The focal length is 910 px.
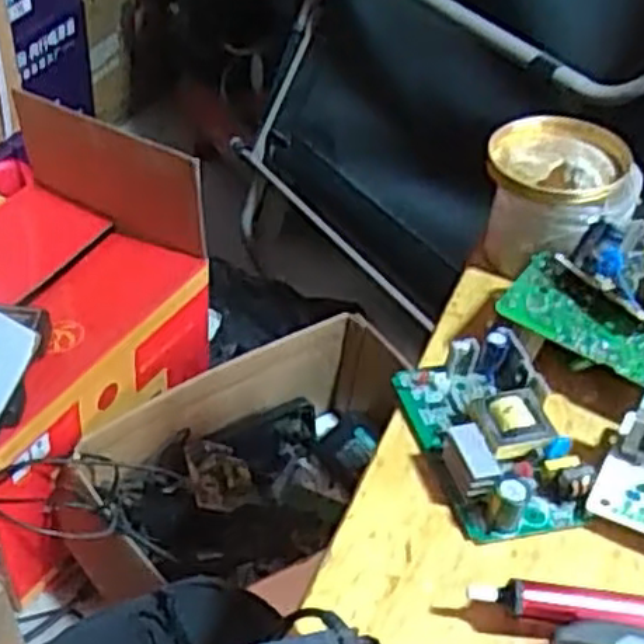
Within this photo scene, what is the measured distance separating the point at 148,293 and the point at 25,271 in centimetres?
21.1

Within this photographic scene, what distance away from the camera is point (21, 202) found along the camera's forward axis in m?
1.131

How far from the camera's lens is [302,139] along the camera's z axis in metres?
1.228

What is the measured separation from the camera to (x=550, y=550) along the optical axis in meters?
0.498

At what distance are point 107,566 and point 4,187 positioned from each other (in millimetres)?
488

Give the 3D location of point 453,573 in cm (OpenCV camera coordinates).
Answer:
(6.4, 12.8, 47.0)

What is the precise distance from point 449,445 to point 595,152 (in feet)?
0.773

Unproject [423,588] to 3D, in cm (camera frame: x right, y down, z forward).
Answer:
(4.9, 13.5, 46.4)

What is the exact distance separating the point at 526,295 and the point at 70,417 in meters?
0.539

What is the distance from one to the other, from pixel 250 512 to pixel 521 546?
59.5cm

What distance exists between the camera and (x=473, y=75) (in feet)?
3.272

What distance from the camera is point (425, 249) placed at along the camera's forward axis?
110.7 cm

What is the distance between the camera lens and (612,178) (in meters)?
0.626

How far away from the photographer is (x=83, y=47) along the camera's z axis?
1.404 metres

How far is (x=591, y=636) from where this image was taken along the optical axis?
42.3cm

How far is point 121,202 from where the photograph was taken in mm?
1052

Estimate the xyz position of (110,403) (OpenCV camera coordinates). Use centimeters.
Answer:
(-23.8, 9.1, 98.9)
